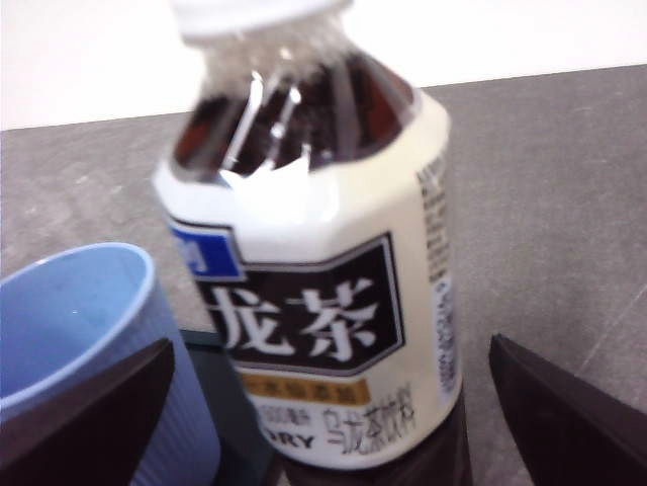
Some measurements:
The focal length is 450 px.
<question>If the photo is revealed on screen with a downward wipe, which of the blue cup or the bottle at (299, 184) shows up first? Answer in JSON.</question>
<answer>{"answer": "the bottle"}</answer>
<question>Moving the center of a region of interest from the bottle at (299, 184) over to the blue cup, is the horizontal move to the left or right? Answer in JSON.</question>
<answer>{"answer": "left"}</answer>
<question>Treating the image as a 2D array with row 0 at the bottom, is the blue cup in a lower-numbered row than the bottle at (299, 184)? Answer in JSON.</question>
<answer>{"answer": "yes"}</answer>
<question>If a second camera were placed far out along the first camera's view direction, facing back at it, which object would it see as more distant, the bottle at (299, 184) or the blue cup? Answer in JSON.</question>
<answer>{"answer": "the bottle"}</answer>
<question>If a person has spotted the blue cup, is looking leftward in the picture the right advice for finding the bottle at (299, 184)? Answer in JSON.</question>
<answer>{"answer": "no"}</answer>
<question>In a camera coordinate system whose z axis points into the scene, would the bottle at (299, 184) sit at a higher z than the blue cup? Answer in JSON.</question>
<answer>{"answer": "no"}</answer>
